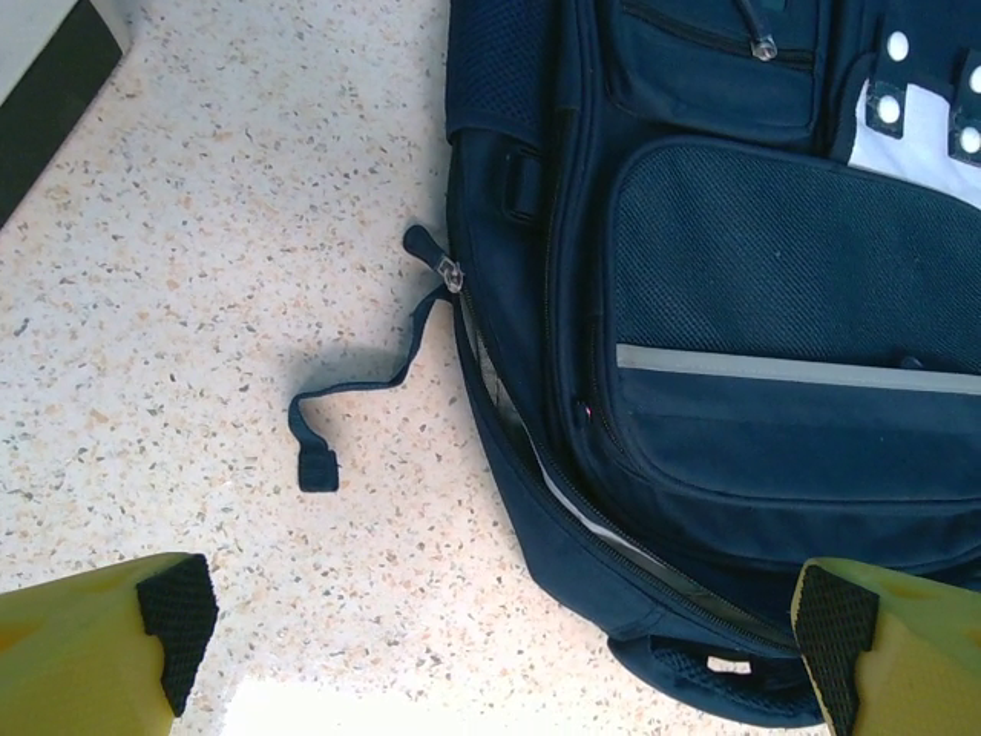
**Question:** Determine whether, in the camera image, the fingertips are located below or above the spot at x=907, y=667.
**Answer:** In the camera image, the fingertips are above the spot at x=907, y=667.

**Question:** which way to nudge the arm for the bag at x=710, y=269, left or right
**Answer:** Right, as far as I can tell.

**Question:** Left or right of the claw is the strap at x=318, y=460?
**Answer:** The answer is left.

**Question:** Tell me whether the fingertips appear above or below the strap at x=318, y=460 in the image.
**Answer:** The fingertips appear below the strap at x=318, y=460 in the image.

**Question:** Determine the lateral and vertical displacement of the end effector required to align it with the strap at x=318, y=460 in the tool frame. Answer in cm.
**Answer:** You'd move 7.6 centimeters left and 7.6 centimeters down.

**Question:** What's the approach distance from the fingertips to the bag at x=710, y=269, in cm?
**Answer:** Approx. 18.6 centimeters.

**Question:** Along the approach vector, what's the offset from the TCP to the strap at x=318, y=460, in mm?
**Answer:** 136 millimeters.

